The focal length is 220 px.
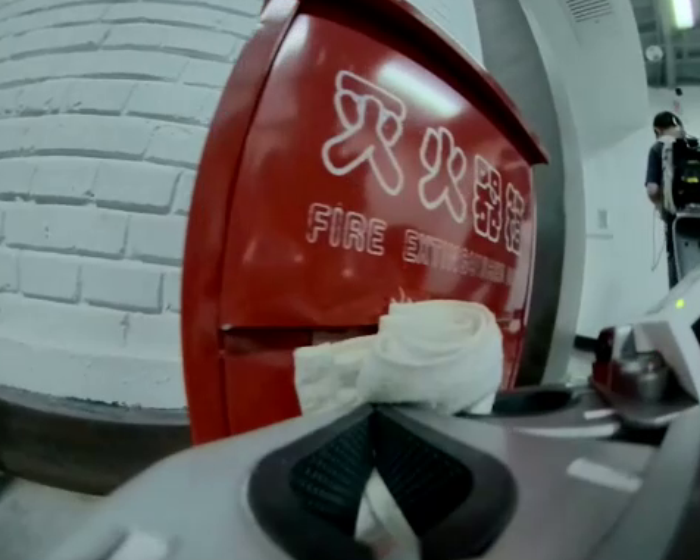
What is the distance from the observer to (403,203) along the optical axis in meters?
0.12

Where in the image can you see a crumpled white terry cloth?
(421, 353)

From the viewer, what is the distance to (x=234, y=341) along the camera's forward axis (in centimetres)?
8.4

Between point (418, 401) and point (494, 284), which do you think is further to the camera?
point (494, 284)

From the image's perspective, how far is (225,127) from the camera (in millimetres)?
77

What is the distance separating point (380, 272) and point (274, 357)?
74mm

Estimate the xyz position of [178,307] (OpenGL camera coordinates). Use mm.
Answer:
(-228, -34, -253)

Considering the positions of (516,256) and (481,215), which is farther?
(516,256)

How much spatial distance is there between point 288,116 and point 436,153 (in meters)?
0.10

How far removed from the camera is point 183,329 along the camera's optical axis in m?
0.07

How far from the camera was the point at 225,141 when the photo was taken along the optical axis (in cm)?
7.7

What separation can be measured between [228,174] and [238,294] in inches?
1.90

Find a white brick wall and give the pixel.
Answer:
[31,174]

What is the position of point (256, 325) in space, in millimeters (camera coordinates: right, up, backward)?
(-38, -18, -86)

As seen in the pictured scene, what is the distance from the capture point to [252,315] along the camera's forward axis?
8.5 cm

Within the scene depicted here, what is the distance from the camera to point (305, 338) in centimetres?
10.9

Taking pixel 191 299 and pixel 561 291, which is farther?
pixel 561 291

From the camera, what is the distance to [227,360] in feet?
0.27

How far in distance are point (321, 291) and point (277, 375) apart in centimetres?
5.0
